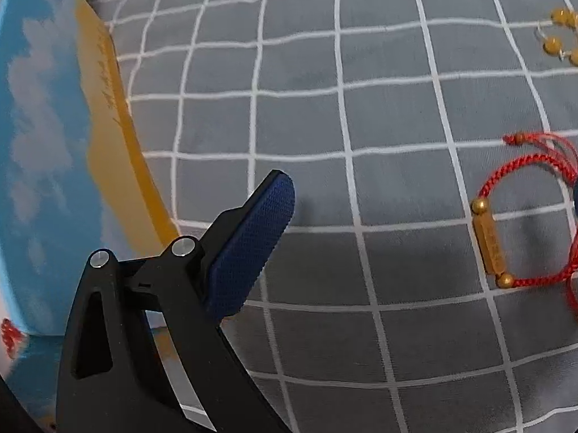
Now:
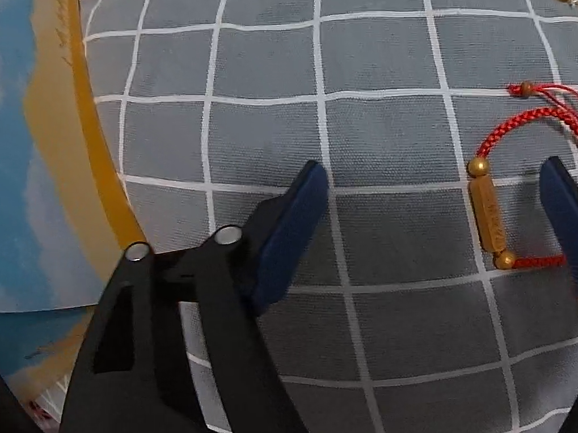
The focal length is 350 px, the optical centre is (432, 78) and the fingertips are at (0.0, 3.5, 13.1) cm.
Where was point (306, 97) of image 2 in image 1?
[336, 153]
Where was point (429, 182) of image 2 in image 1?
[440, 220]
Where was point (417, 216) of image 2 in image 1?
[431, 247]
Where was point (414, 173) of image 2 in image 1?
[427, 212]
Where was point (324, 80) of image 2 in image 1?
[350, 139]
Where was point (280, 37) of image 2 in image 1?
[309, 102]
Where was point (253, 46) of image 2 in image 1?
[286, 110]
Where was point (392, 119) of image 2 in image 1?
[408, 170]
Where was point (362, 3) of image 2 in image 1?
[377, 71]
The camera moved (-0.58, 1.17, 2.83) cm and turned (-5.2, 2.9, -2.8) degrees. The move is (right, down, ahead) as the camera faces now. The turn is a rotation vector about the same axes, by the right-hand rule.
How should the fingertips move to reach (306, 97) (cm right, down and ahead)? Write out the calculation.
Same point in image 1: (336, 153)
Lens distortion: too large to triangulate
Estimated depth ~ 13.1 cm
Right of the camera ~ -4.9 cm
Down from the camera ~ 0.7 cm
Offset = (right, down, depth) - fingertips = (-4.9, 0.7, 13.1) - (0.0, 3.5, 13.1) = (-4.9, -2.8, 0.0) cm
Would closing now pinch that exact spot? no
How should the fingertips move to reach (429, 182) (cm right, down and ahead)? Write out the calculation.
Same point in image 1: (440, 220)
Lens distortion: too large to triangulate
Estimated depth ~ 12.4 cm
Right of the camera = (x - centre x) * depth / focal length = (429 - 432) * 12.4 / 350 = -0.1 cm
Down from the camera = (y - centre y) * depth / focal length = (182 - 78) * 12.4 / 350 = 3.7 cm
Offset = (right, down, depth) - fingertips = (-0.1, 3.7, 12.4) - (0.0, 3.5, 13.1) = (-0.1, 0.2, -0.7) cm
Would closing now pinch that exact spot? yes
